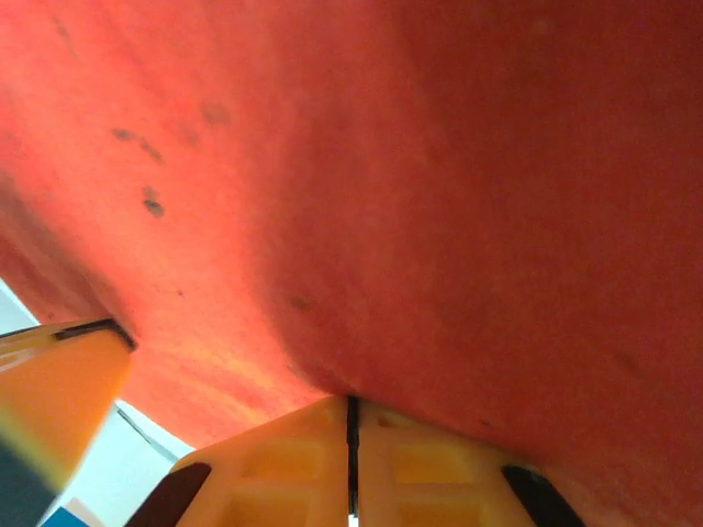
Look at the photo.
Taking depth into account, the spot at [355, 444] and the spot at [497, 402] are 2.4 cm apart.
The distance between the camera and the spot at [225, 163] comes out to 6.5 cm.
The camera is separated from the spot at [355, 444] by 7.2 cm.
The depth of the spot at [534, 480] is 5.9 cm.
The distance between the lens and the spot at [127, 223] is 9.5 cm.
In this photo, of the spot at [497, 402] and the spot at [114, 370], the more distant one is the spot at [114, 370].
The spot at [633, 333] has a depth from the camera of 4.6 cm.
